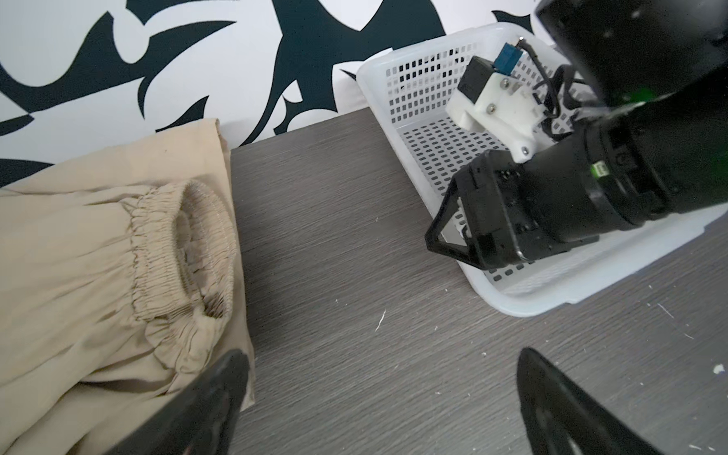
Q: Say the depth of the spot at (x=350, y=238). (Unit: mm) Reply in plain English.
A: Looking through the camera, the spot at (x=350, y=238) is about 371 mm away.
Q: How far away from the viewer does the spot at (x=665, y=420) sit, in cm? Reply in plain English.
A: Relative to the camera, the spot at (x=665, y=420) sits at a depth of 25.3 cm.
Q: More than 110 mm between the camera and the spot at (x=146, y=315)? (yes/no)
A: Yes
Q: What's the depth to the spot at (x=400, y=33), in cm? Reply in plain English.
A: From the viewpoint of this photo, the spot at (x=400, y=33) is 44.1 cm away.
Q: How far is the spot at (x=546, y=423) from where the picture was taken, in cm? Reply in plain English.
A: The camera sees the spot at (x=546, y=423) at a depth of 8.1 cm.
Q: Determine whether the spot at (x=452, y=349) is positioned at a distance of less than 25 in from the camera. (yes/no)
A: Yes
